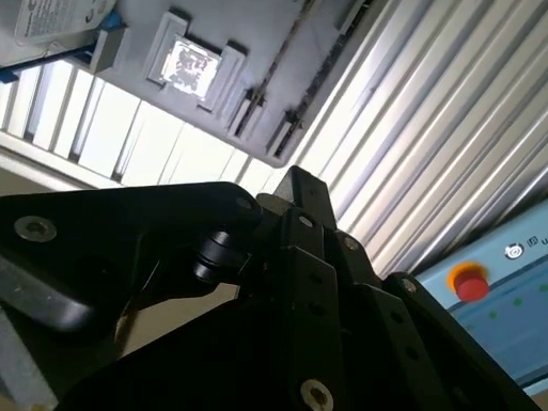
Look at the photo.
- I need to know: is the spot at column 437, row 182 nearer the camera than the spot at column 418, row 341 is?
- No
- Farther one, the spot at column 346, row 58 or the spot at column 241, row 310?
- The spot at column 346, row 58
- Give the depth of the spot at column 221, row 133 relative to the camera.
- Approximately 35.5 cm
- Please report the distance between the lens and the spot at column 426, row 200.
- Approximately 39.2 cm
- What's the z-distance of the spot at column 22, row 132 from the camera?
- Approximately 36.8 cm
- What's the length of the vector from the spot at column 418, row 341 to the spot at column 22, row 132?
- Approximately 38.6 cm
